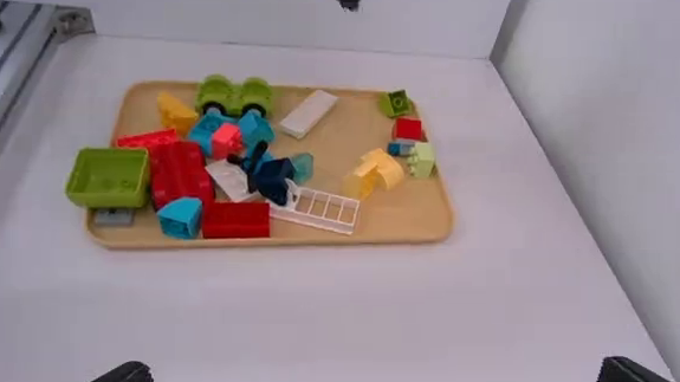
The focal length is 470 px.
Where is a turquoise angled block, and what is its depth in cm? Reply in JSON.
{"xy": [179, 217], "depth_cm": 43.3}
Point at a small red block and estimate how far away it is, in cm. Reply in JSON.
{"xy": [224, 219], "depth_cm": 45.2}
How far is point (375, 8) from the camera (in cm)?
71.0
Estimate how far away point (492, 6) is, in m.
0.74
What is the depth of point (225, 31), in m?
0.70
